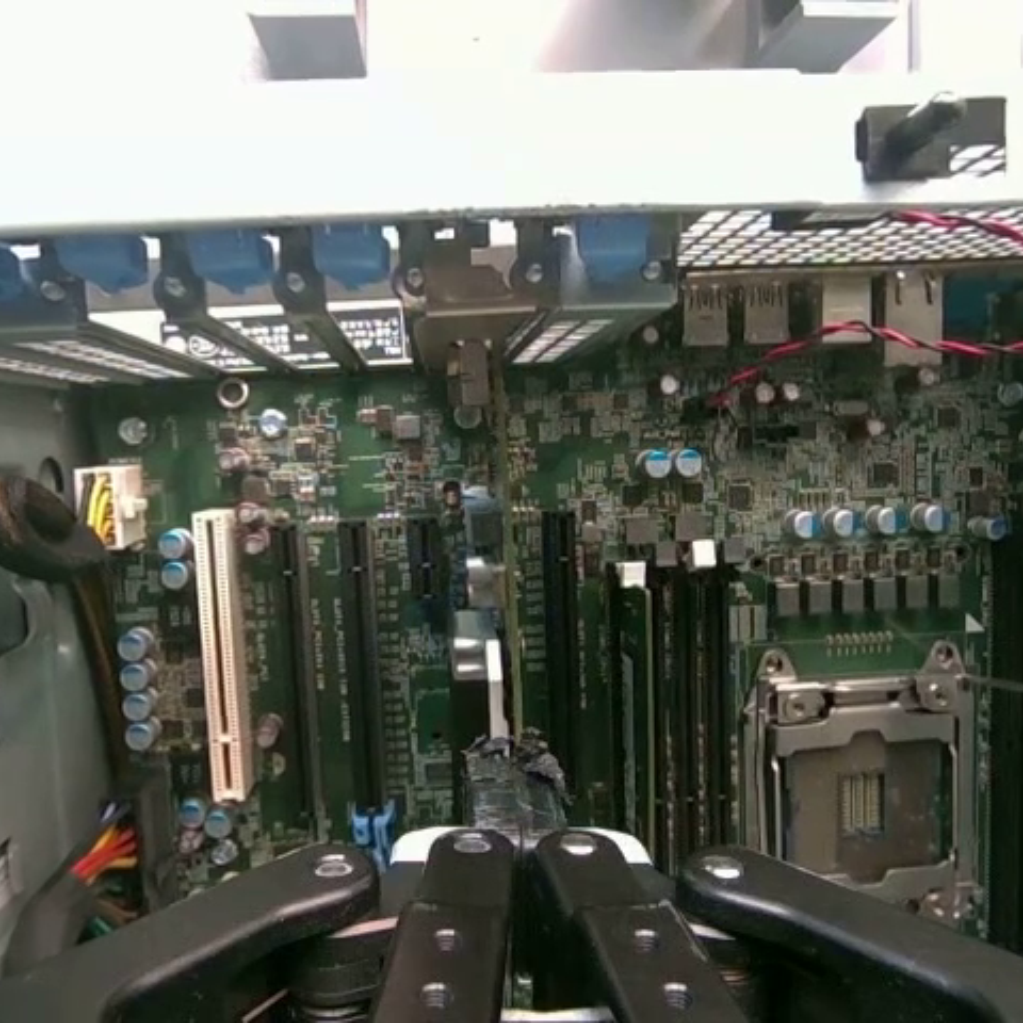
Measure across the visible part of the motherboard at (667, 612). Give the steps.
Actual size: about 27.4 cm
Opposite edges: (121, 630), (996, 602)
Size in the image = sqrt((996 - 121)^2 + (630 - 602)^2) = 875 px
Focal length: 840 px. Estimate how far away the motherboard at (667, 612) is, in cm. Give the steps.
Distance = focal length * actual size / size in the image = 840 * 27.4 / 875 = 26.3 cm
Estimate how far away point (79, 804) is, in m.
0.240
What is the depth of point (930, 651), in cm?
26.5
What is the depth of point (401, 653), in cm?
25.8
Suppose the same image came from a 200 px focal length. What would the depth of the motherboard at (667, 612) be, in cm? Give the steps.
Distance = focal length * actual size / size in the image = 200 * 27.4 / 875 = 6.3 cm
